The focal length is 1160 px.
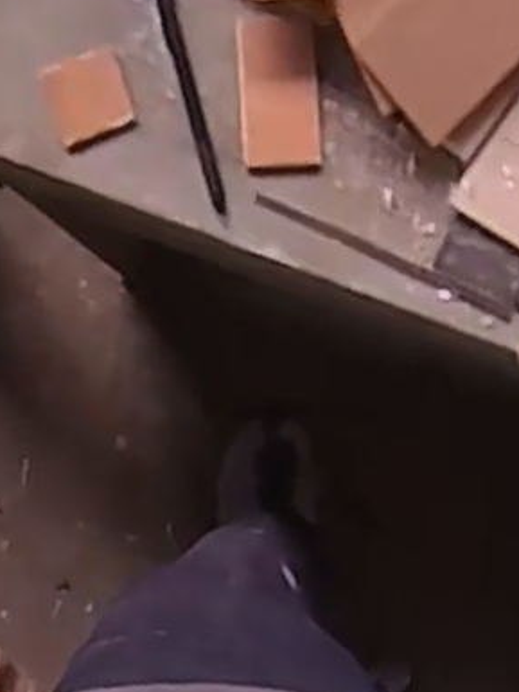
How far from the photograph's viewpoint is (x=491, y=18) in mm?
588

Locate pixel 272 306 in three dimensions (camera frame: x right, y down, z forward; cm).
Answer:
(1.2, -3.5, 113.0)

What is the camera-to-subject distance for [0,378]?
3.916 feet

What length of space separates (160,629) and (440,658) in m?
0.642

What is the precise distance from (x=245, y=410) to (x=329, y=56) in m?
0.579

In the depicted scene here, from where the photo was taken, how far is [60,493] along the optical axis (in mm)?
1186

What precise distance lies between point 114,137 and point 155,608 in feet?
0.787

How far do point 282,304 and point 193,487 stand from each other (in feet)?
0.672

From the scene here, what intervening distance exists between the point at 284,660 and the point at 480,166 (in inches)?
10.41

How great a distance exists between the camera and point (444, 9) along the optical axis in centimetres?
58.8

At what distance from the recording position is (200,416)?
116.6cm

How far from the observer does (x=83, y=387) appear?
1184 mm

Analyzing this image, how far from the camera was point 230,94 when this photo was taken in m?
0.616

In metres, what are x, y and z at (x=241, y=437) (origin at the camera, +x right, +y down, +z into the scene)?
(-0.018, 0.090, 1.140)

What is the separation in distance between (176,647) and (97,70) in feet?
0.960

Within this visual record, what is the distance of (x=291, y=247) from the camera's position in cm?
61.4

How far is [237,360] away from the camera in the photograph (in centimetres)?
114.5

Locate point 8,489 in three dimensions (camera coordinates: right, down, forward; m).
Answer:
(-0.256, 0.147, 1.188)
